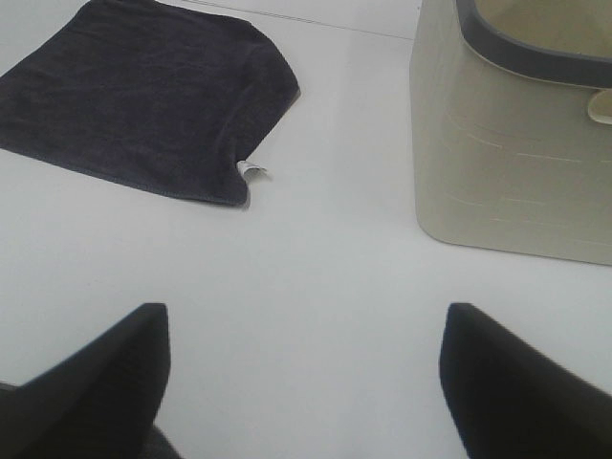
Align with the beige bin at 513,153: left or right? right
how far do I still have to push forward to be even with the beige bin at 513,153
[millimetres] 239 millimetres
